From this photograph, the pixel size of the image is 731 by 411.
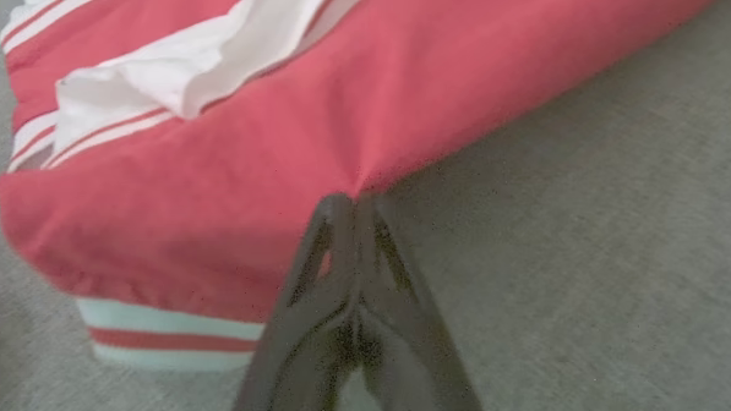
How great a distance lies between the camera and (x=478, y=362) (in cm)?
15.0

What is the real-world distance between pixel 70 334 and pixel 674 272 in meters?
0.163

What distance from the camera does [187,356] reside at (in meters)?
0.142

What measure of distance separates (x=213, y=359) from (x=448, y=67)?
0.305ft

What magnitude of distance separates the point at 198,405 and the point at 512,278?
0.283 feet

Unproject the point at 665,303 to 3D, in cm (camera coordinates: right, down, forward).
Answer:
(7.6, 2.5, 15.5)

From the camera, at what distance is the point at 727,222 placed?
0.165 metres

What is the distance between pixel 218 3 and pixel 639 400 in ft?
0.603

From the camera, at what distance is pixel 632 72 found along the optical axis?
19.3cm

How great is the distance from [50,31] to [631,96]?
0.691ft

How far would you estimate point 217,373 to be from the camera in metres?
0.153

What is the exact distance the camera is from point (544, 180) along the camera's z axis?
17.5 cm

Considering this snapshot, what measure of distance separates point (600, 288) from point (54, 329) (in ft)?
0.485

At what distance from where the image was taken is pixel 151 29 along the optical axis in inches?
8.45

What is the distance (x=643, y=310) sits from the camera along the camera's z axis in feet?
0.506

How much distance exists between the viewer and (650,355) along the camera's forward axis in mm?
149

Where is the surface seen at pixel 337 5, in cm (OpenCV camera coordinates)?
(-0.8, -6.0, 17.5)

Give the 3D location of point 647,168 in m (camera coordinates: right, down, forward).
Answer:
(0.082, -0.011, 0.174)
